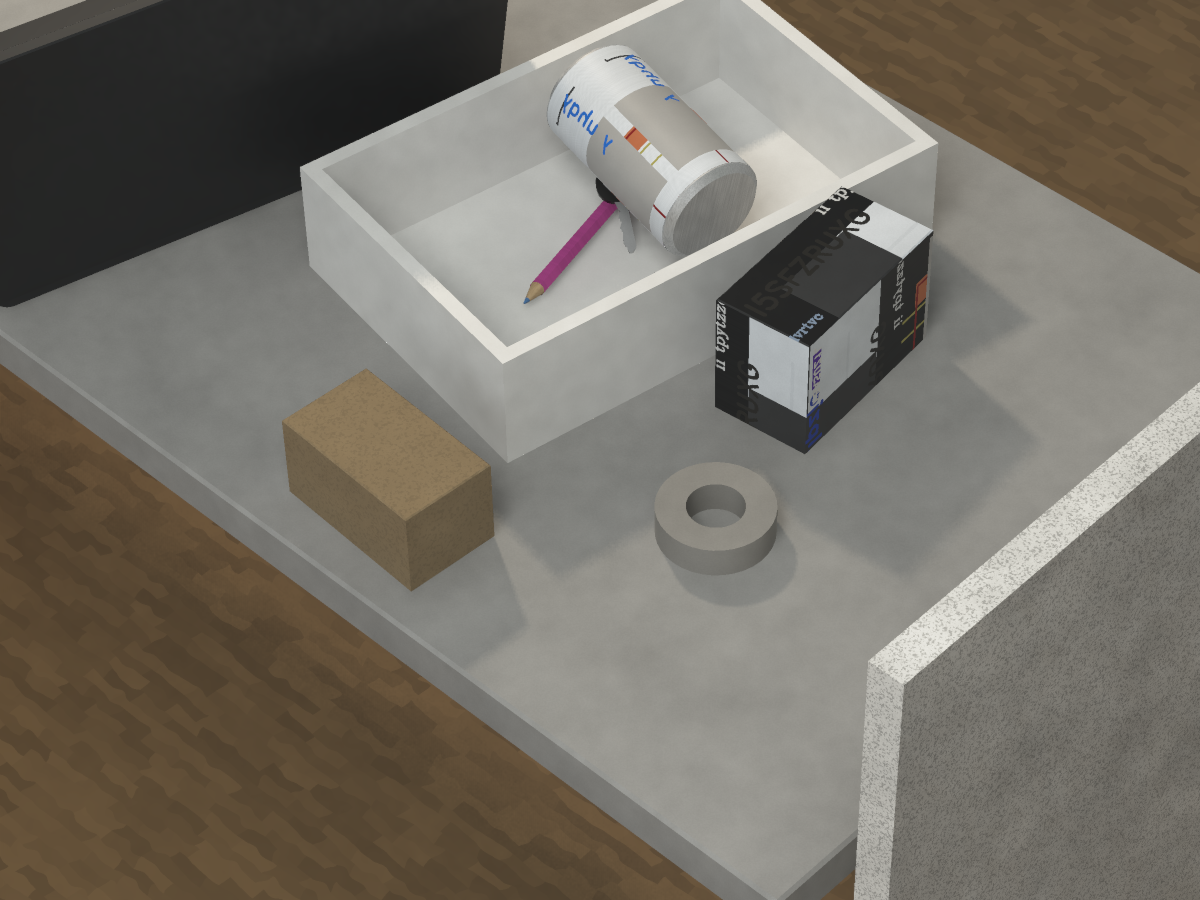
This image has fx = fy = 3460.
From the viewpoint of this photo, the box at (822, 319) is 6.0 feet away.
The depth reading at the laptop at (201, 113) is 6.3 feet.
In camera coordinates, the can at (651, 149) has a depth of 6.4 feet.
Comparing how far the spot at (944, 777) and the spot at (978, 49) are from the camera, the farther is the spot at (978, 49).
